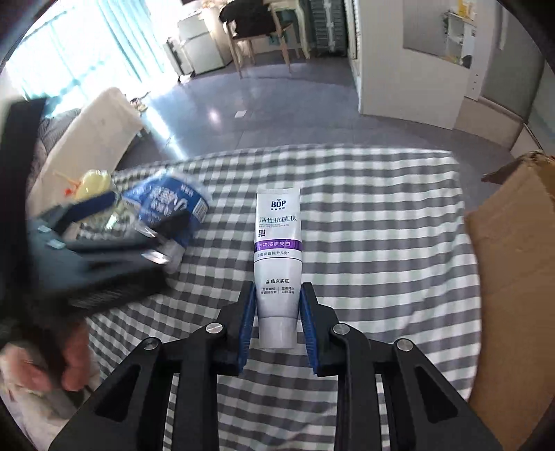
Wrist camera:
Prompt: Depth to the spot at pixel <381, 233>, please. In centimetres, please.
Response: approx. 15 centimeters

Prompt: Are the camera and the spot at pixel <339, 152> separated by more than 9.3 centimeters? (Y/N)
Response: Y

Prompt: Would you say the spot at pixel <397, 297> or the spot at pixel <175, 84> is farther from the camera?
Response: the spot at pixel <175, 84>

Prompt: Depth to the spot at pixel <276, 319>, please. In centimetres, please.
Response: approx. 11 centimeters

